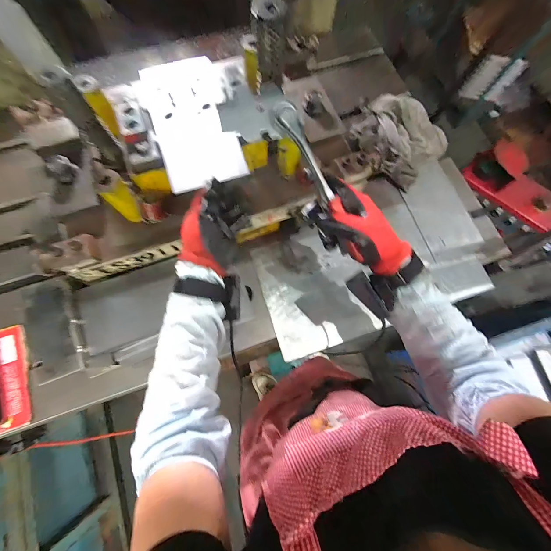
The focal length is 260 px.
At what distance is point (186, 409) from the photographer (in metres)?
0.282

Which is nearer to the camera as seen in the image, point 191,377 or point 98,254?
point 191,377

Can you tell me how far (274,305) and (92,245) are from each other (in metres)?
0.357

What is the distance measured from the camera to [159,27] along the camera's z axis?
1.598 m

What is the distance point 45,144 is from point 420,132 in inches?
32.77

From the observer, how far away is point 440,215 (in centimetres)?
63.7

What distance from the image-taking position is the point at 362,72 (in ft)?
2.533

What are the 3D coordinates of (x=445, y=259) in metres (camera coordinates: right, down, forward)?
(0.405, -0.039, 0.615)

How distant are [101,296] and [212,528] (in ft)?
1.476

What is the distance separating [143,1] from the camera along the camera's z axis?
1.514 metres

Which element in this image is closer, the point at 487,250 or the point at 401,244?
the point at 401,244

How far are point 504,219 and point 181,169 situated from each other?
1.217 metres

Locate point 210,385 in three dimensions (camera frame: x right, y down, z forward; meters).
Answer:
(-0.078, 0.132, 0.310)

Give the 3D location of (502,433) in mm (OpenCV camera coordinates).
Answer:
(155, 108, 177)

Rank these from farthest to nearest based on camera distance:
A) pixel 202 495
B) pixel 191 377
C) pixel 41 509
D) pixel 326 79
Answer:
1. pixel 41 509
2. pixel 326 79
3. pixel 191 377
4. pixel 202 495

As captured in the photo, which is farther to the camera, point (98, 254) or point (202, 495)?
point (98, 254)

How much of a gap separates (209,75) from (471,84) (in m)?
2.348

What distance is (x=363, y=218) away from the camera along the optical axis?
0.327 m

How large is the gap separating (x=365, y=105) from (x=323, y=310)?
0.590 meters

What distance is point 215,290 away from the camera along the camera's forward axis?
35.4cm

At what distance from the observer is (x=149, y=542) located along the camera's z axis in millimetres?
200

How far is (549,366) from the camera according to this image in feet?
3.836

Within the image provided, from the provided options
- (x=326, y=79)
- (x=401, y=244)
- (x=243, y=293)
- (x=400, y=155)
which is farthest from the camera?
(x=326, y=79)
